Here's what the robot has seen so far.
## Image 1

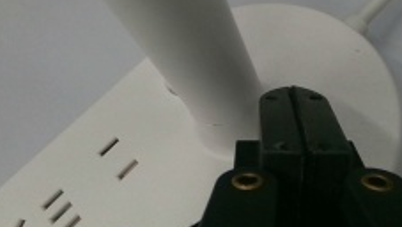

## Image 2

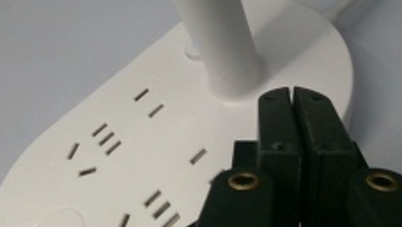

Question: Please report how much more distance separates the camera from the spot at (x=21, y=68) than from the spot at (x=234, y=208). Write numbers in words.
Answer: twenty centimetres

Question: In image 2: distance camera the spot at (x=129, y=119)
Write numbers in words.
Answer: eighteen centimetres

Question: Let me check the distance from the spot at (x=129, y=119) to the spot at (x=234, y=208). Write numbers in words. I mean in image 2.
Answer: twelve centimetres

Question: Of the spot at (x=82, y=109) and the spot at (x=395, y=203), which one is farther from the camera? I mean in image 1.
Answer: the spot at (x=82, y=109)

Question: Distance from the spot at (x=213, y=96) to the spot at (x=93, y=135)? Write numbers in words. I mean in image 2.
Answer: six centimetres

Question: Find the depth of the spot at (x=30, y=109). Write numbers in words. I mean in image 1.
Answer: twenty-one centimetres

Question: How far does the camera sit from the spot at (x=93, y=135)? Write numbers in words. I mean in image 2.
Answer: eighteen centimetres

